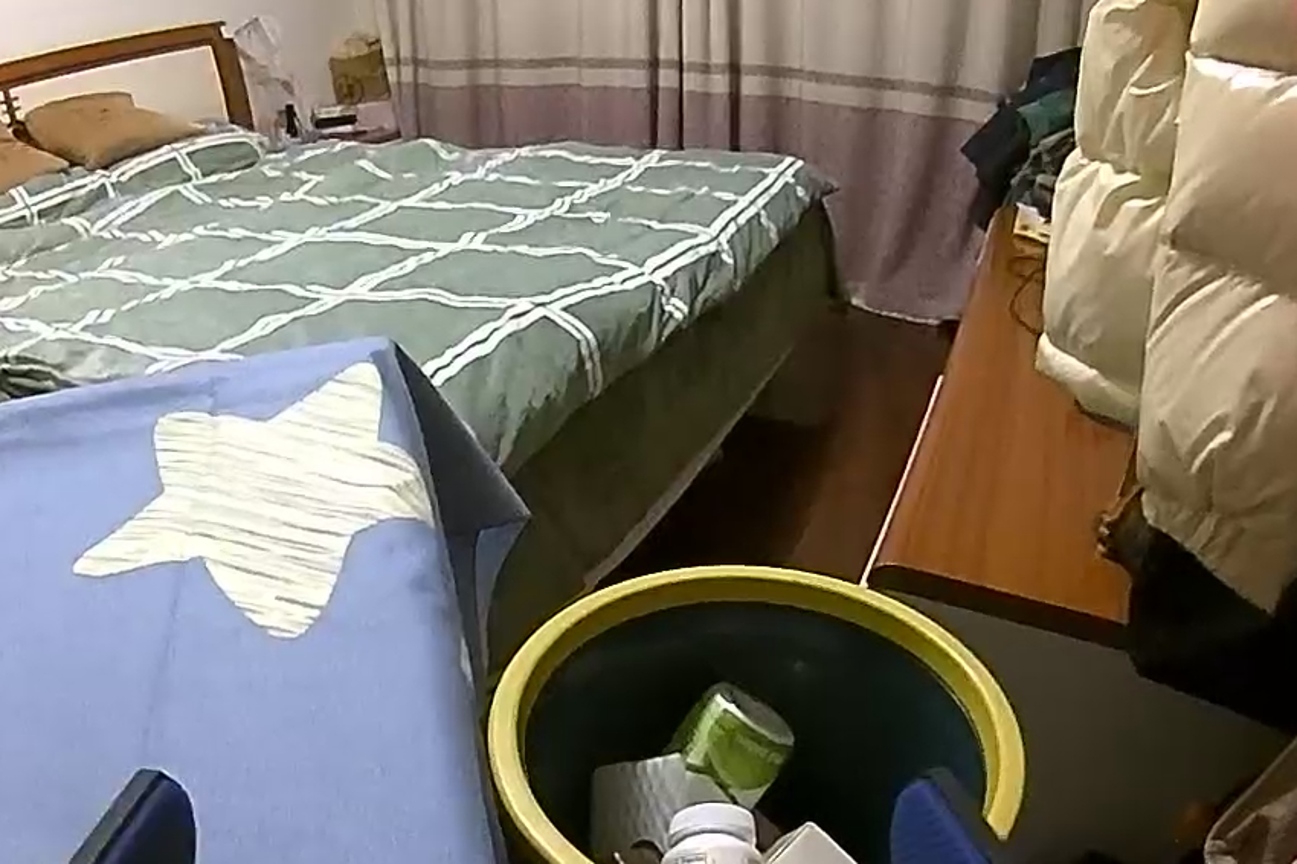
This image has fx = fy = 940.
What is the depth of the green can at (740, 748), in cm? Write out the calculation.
True size ≈ 5.8 cm
Edges: (690, 711), (778, 775)
Size in pixels = √((778 − 690)² + (775 − 711)²) = 109 px
Depth = focal length × true size ÷ size in pixels = 940 × 5.8 ÷ 109 = 50.0 cm
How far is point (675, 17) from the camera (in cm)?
275.2
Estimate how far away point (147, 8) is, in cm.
259.1
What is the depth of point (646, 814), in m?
0.446
